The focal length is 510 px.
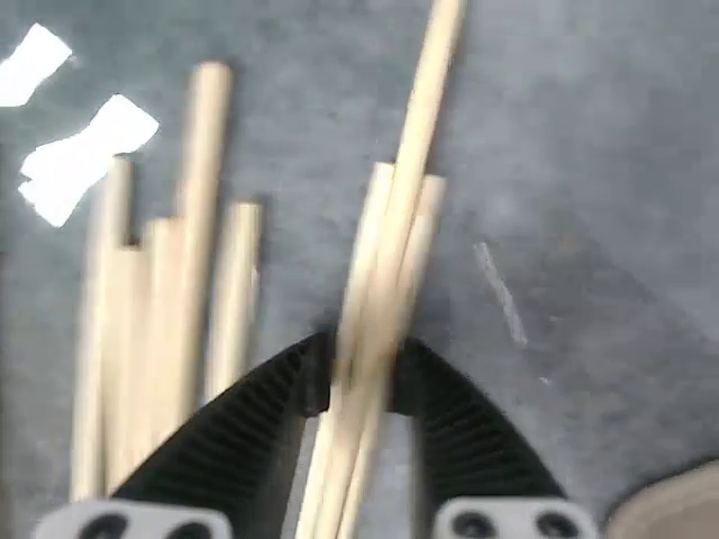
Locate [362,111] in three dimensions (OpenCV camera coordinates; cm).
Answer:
(-0.2, -3.1, 10.0)

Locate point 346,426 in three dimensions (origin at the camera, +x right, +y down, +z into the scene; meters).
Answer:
(-0.006, 0.038, 0.125)

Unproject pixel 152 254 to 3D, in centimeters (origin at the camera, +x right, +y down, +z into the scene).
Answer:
(-4.7, -0.3, 10.9)

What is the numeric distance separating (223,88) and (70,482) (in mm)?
110

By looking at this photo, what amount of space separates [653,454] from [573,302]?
5.2 cm

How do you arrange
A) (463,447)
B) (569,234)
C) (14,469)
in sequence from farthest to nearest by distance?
(14,469) > (569,234) > (463,447)

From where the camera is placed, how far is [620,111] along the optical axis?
3.99 inches

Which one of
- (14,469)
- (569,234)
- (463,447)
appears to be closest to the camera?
(463,447)

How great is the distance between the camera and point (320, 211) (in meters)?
0.11

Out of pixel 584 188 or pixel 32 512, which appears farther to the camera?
pixel 32 512

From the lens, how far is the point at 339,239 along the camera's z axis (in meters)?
0.11

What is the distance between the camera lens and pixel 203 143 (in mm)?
101

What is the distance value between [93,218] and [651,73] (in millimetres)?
117

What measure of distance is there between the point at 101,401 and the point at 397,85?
0.10m

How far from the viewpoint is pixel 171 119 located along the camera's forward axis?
10.0cm

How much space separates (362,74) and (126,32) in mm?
44

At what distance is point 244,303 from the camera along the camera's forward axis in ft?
0.38

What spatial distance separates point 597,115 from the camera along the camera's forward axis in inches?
4.00

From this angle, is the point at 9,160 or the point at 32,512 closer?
the point at 9,160

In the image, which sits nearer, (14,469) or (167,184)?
(167,184)

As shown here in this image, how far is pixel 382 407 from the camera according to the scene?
4.98 inches

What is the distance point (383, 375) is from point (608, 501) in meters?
0.07

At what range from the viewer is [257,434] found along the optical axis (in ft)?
0.31
